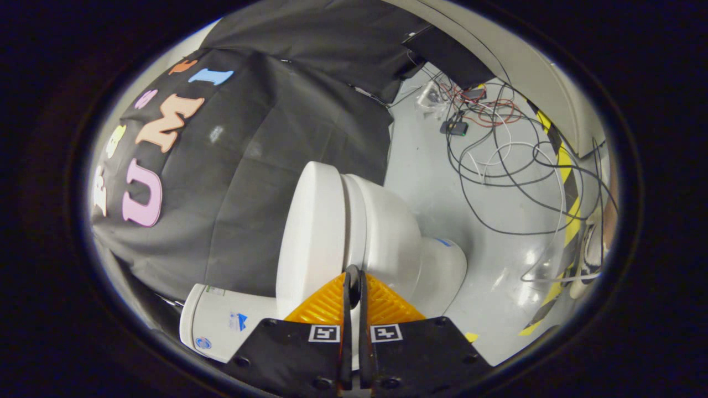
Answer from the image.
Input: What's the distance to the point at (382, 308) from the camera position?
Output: 9.0 cm.
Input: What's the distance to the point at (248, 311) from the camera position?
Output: 33.1 cm.
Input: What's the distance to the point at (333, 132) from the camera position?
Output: 80.4 cm.
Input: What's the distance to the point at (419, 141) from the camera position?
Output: 69.4 cm.
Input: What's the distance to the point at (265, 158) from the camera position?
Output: 63.9 cm.
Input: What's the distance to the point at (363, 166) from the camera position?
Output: 87.3 cm.
